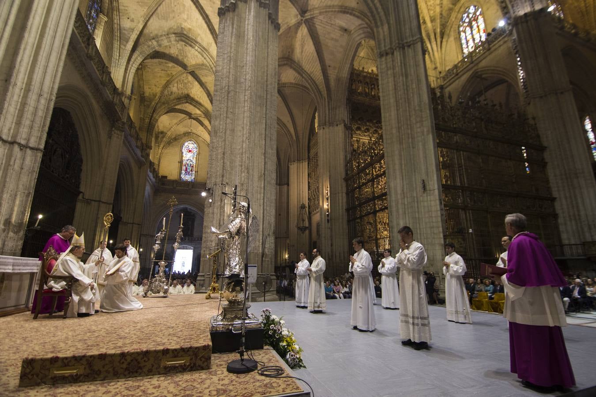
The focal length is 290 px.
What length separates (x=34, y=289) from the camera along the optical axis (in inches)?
215

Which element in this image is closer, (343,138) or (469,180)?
(469,180)

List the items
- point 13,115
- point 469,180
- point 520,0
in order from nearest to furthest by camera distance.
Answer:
point 13,115
point 469,180
point 520,0

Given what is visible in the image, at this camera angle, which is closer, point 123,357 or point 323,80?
point 123,357

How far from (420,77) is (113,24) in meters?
16.2

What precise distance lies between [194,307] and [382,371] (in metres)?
3.67

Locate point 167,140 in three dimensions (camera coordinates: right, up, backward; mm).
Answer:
(-12761, 5655, -28641)

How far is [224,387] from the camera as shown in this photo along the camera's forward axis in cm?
214

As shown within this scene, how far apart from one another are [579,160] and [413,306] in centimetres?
1522

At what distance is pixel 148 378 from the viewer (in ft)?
7.65

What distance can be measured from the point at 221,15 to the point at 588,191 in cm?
1749

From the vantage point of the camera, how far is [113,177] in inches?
593

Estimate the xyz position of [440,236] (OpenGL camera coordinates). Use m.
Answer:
(4.94, -1.32, -10.10)

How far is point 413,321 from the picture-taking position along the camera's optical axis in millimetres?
4035

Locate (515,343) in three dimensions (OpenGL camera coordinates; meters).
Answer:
(2.15, -1.43, -2.87)

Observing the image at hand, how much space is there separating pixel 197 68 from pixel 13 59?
15846 mm

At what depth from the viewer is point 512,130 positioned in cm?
1445

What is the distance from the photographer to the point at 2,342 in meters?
2.81

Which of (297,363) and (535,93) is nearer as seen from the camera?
(297,363)

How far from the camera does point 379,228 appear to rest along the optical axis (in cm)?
1408

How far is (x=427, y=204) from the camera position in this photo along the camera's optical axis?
1067 centimetres

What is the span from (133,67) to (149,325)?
712 inches

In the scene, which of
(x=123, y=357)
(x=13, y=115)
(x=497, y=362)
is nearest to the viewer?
(x=123, y=357)
